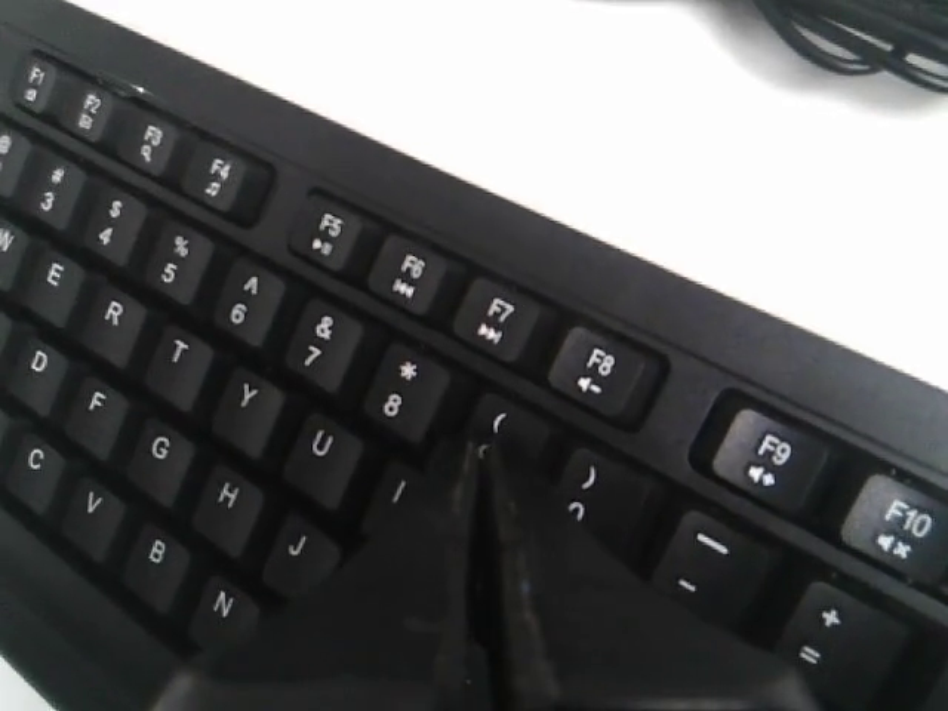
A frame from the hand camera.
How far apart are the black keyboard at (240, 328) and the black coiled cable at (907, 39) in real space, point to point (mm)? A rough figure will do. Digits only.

128

